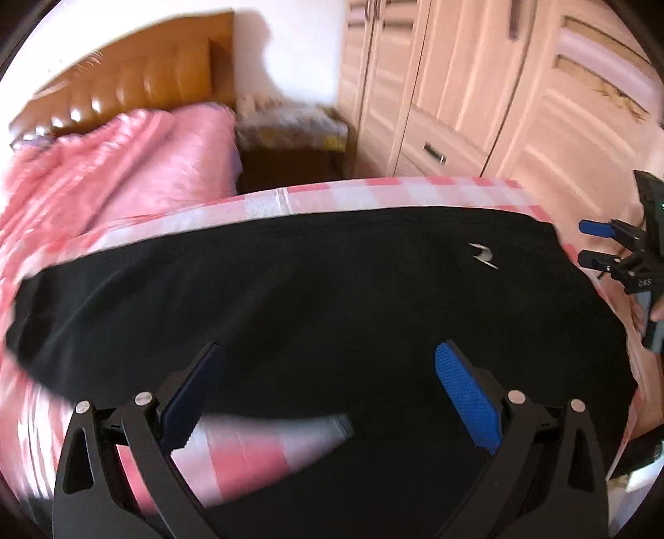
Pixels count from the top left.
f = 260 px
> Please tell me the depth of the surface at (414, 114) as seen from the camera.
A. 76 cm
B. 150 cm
A. 76 cm
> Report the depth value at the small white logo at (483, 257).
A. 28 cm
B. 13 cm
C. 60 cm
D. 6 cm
A. 28 cm
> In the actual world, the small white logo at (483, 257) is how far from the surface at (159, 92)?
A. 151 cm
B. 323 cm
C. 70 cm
A. 151 cm
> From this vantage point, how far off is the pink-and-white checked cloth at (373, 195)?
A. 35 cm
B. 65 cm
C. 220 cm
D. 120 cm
A. 35 cm
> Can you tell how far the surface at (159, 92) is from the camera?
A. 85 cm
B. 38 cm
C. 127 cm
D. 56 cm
A. 85 cm
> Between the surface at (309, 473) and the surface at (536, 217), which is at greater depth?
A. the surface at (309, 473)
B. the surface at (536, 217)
B. the surface at (536, 217)
